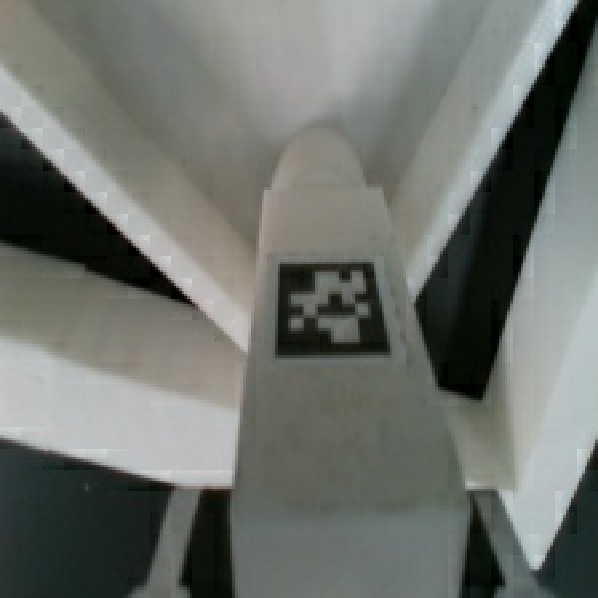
<question>Distance, the tabletop at (188,108) to point (190,185)? Tell me briefly.</question>
<answer>Roughly 0.014 meters in a straight line.</answer>
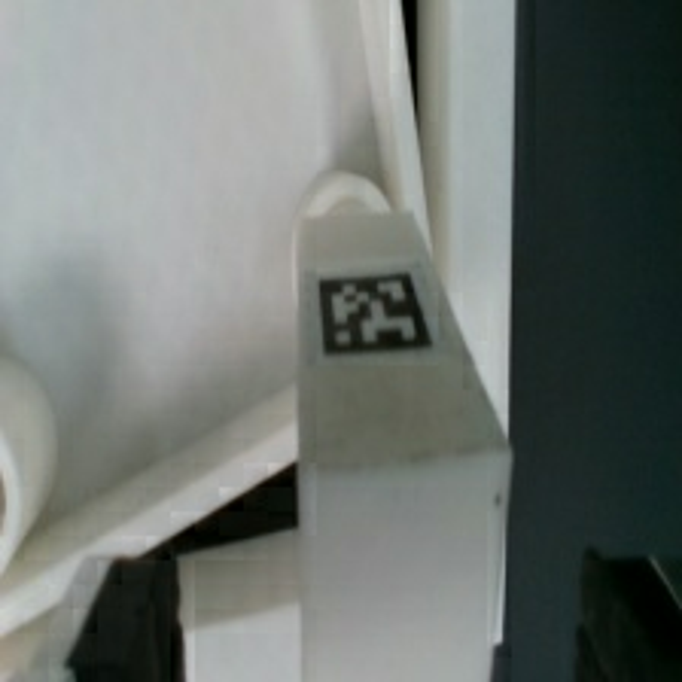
<question>Distance, the tabletop at (153,214) to the leg at (391,427)? Tell me briefly.</question>
<answer>Roughly 0.112 meters in a straight line.</answer>
